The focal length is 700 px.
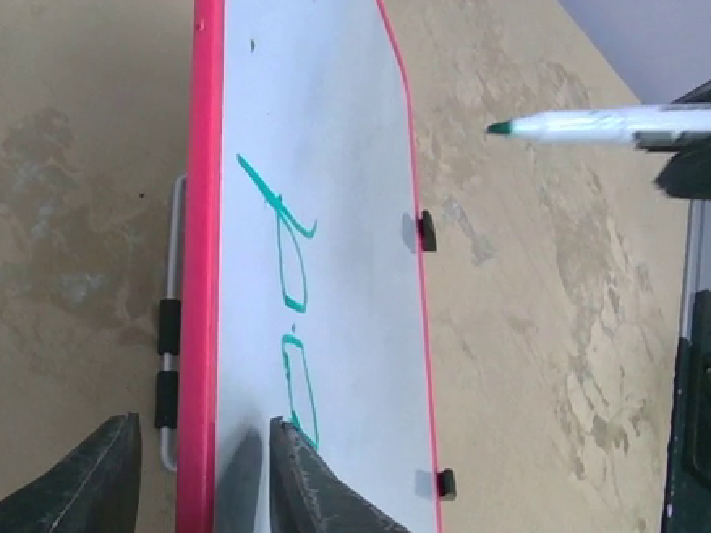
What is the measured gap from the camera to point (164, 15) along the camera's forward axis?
39.3cm

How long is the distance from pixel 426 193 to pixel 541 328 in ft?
0.446

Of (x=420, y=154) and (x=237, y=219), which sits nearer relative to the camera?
(x=237, y=219)

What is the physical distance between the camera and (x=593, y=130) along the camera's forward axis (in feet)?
0.631

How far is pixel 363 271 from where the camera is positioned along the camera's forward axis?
0.953ft

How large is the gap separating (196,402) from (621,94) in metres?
0.739

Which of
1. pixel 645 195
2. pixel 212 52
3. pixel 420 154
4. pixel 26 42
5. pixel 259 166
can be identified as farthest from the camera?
pixel 645 195

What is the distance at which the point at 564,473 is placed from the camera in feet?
1.641

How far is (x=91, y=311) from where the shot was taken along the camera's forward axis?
301mm

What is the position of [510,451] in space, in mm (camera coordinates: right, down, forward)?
(100, 121, 470)

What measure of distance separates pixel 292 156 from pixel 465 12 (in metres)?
0.457

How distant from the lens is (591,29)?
78.0 cm

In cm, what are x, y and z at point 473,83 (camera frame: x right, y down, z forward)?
(9.1, -14.5, 59.2)

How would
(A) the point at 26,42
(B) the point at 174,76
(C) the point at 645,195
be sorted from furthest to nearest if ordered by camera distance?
(C) the point at 645,195, (B) the point at 174,76, (A) the point at 26,42

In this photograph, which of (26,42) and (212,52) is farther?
(26,42)

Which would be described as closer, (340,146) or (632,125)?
(632,125)

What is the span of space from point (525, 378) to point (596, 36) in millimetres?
436

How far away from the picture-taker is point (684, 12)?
2.459ft

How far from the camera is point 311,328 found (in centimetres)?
21.0

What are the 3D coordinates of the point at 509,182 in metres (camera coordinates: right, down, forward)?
(0.117, -0.065, 0.577)

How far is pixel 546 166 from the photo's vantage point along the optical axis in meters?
0.625

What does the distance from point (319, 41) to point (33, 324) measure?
6.49 inches
